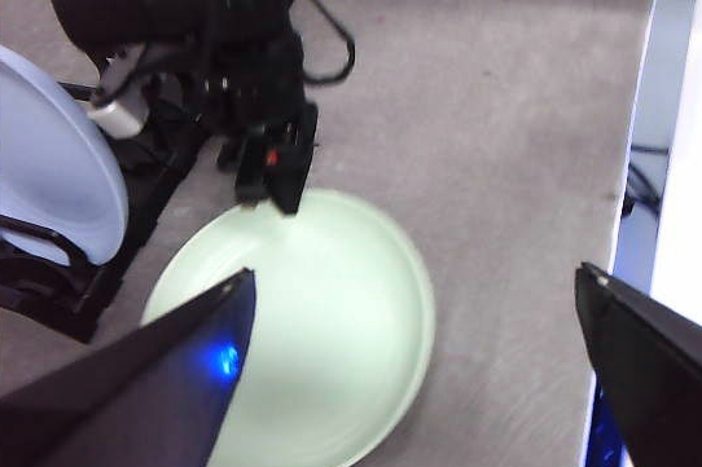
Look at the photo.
The pale green plate located at (310,327), relative to the gripper: left side or right side?
left
The plate rack located at (70,289), relative to the gripper: left side or right side?
left
The pale blue plate located at (51,167), relative to the gripper: left side or right side?
left
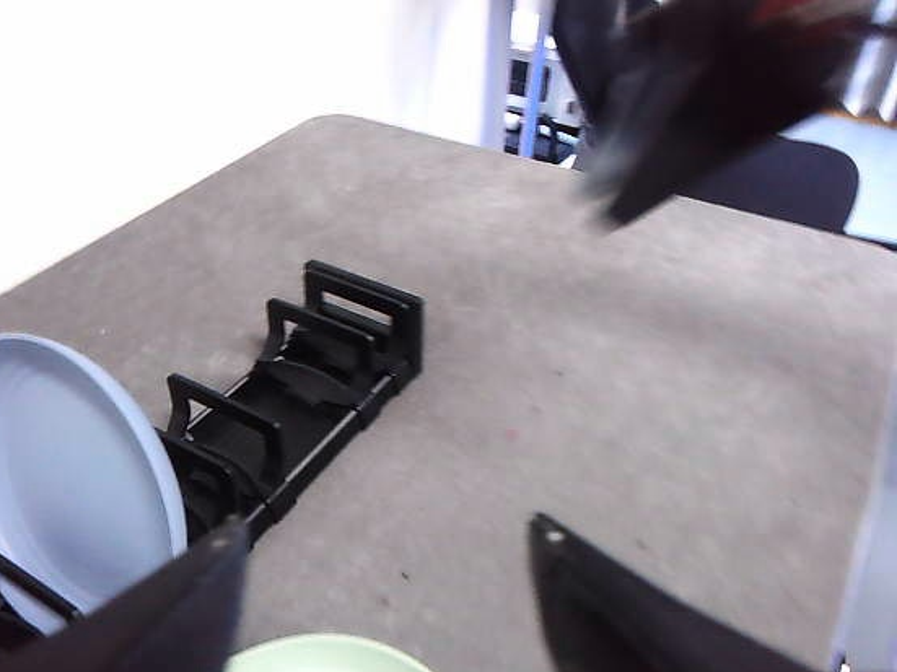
The blue plate located at (59,472), relative to the gripper: left side or right side?
left
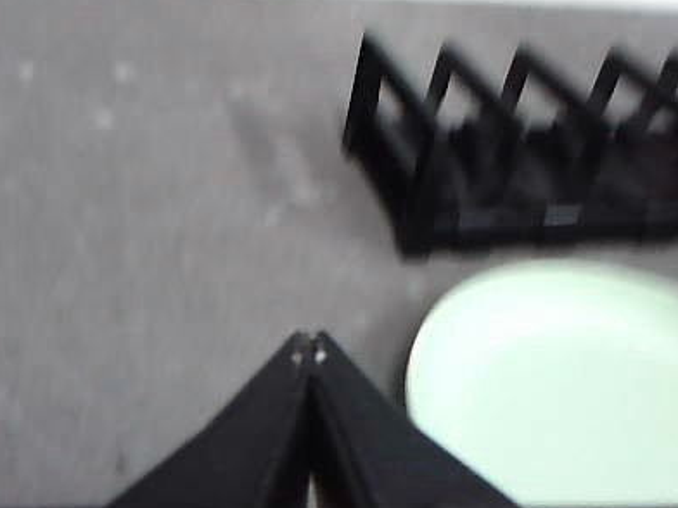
The green plate located at (607,406), relative to the gripper: left side or right side?
right
